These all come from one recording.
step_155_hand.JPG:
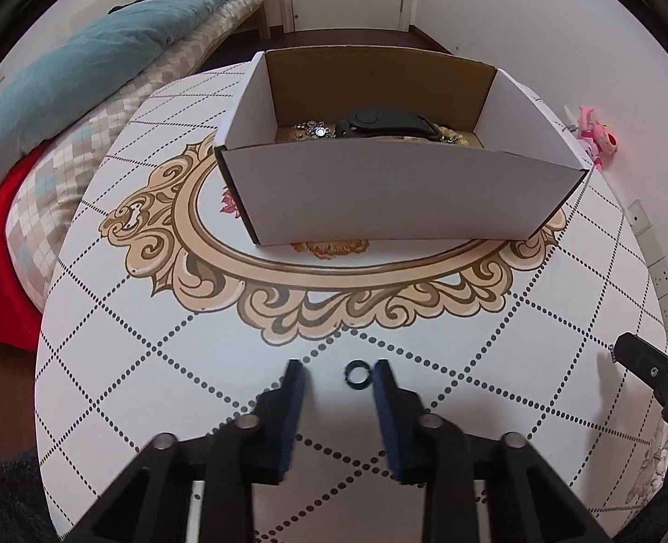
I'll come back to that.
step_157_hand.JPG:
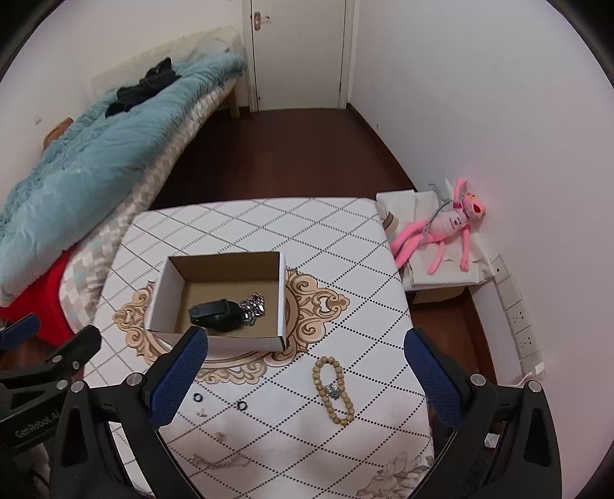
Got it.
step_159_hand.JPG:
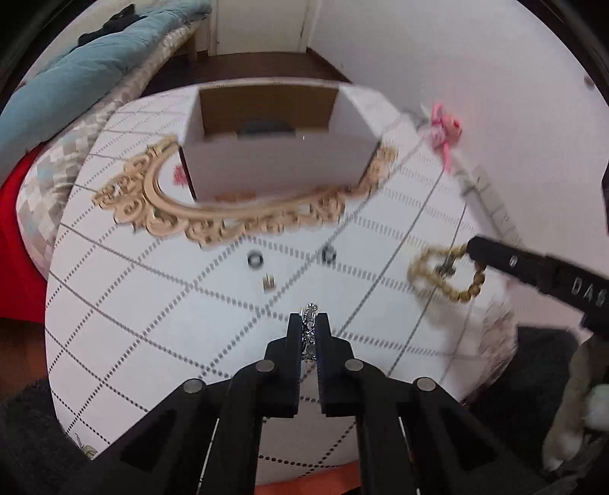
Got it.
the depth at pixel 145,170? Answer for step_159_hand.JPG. about 8.4 inches
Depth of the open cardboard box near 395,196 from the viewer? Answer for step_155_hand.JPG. about 4.9 inches
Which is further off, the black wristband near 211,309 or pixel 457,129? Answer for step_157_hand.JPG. pixel 457,129
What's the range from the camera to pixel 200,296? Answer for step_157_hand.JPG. about 13.7 inches
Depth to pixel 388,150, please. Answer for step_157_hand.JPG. about 52.9 inches
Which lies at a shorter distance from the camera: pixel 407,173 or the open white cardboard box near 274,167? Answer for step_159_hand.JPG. the open white cardboard box near 274,167
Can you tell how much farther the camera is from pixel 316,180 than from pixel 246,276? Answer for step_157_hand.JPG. about 34.9 inches
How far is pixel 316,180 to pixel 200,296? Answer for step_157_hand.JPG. about 41.3 inches
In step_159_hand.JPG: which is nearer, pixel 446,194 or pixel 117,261 pixel 117,261
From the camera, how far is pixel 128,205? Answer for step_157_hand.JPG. about 19.1 inches
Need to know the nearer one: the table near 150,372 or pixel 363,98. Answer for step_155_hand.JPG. the table near 150,372
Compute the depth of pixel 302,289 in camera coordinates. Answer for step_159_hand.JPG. about 7.4 inches
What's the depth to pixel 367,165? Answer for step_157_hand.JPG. about 53.4 inches
